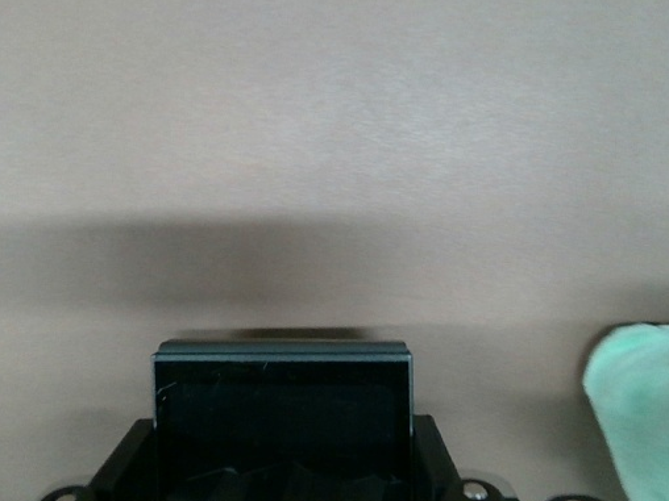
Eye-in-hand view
(1) From where this photo was taken, how far away is the phone at (282, 445) in inches? A rough figure will do. Number only.
Solution: 5
(2) Not the pixel distance, the real one: how far is pixel (95, 289) from pixel (270, 387) in inches? A rough figure will do. Number only.
Solution: 3
(3) How far away does pixel (95, 289) sit from the point where this was shot in inches? A rough figure will do. Number only.
Solution: 7
(4) Work out whether pixel (377, 359) or pixel (565, 316) is the more distant one.
Solution: pixel (565, 316)
